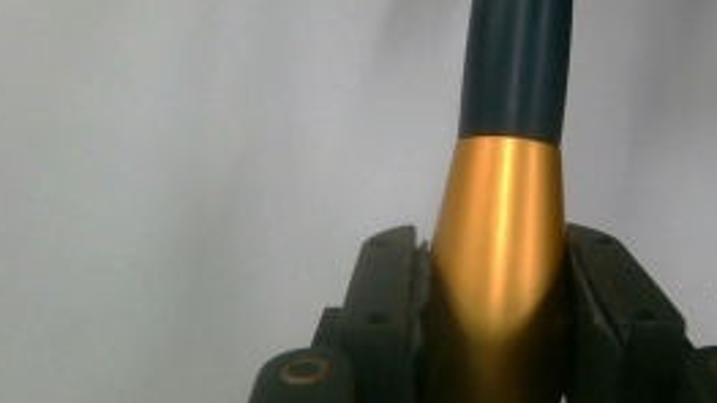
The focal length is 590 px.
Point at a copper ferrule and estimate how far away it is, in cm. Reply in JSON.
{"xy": [492, 314], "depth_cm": 7.7}
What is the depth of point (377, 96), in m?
0.193
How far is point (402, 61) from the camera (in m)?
0.200
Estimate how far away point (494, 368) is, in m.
0.077
